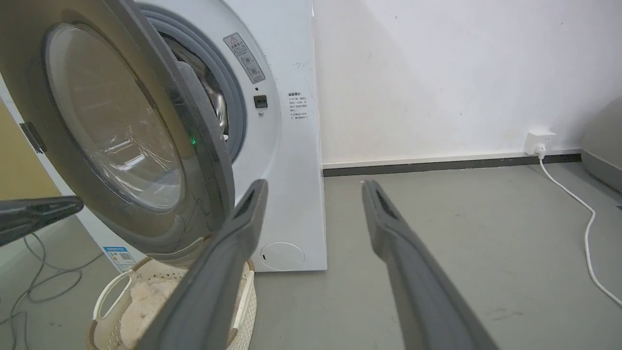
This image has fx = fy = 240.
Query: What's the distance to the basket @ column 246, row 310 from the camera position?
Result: 0.444 metres
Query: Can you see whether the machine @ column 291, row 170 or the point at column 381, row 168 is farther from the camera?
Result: The point at column 381, row 168
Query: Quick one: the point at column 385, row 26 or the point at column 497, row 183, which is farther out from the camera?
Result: The point at column 497, row 183
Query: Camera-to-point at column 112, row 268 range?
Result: 0.734 metres
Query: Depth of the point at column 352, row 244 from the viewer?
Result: 0.740 metres
